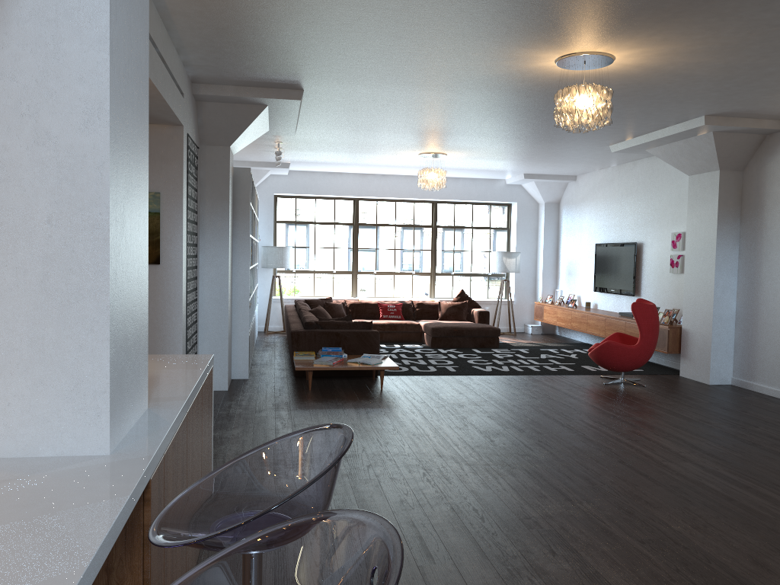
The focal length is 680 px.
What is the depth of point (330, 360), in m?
7.385
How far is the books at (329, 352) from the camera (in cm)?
781.1
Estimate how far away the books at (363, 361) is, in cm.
746.2
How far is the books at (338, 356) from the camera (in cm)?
781.0
